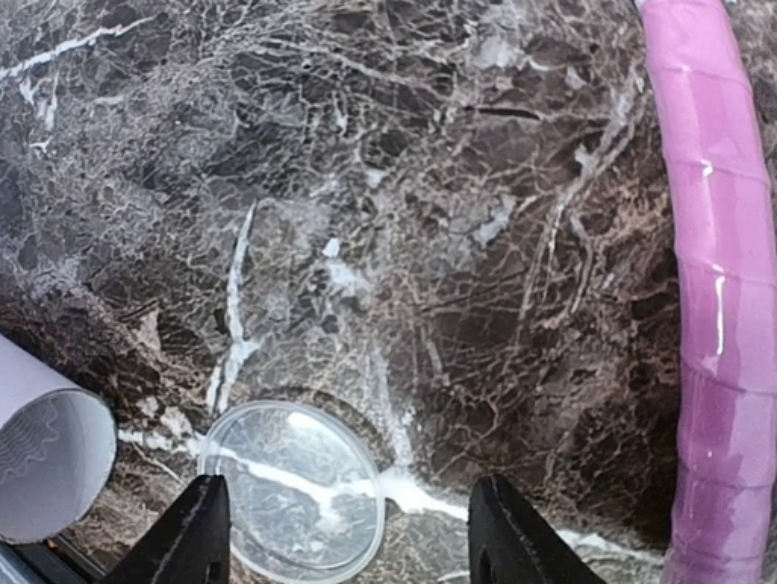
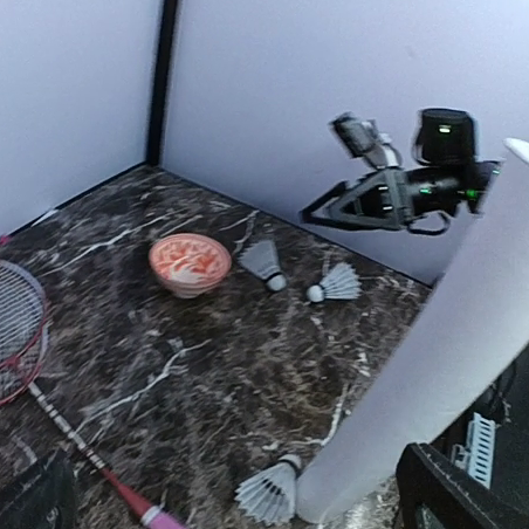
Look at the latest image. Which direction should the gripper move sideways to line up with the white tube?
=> right
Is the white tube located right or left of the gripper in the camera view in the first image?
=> left
